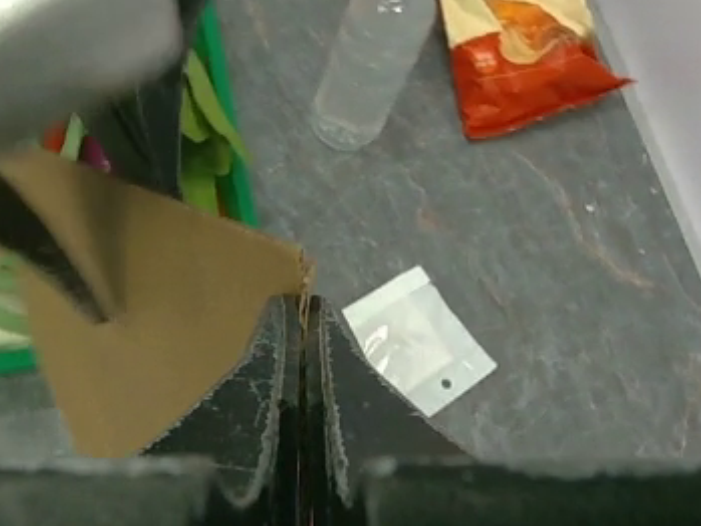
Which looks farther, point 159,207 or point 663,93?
point 663,93

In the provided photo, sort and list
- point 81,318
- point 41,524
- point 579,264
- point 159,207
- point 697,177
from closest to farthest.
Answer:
point 41,524 → point 159,207 → point 81,318 → point 579,264 → point 697,177

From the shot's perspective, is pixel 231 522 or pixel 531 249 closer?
pixel 231 522

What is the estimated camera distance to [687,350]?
713 millimetres

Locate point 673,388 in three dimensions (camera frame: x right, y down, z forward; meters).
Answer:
(0.277, 0.107, 0.693)

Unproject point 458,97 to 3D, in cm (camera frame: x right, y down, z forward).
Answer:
(10.2, -15.8, 74.4)

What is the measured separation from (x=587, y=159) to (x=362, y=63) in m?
0.28

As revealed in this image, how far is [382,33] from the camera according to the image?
1.883 feet

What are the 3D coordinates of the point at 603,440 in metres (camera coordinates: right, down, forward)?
(0.204, 0.143, 0.653)

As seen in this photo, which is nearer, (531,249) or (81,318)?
(81,318)

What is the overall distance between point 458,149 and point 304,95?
153 millimetres

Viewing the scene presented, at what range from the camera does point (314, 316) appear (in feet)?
0.43

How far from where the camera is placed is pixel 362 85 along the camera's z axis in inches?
24.64

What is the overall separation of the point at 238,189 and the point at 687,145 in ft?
1.55

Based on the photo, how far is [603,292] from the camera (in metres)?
0.71

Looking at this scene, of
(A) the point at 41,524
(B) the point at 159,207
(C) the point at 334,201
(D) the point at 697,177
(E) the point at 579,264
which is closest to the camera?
(A) the point at 41,524

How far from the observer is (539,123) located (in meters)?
0.78

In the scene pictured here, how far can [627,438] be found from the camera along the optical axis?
660mm

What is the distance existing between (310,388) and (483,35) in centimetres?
68.4

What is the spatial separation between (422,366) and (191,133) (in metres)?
0.26

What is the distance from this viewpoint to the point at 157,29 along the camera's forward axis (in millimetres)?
114

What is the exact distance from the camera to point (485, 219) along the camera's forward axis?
0.71 metres

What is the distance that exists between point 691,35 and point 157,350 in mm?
717
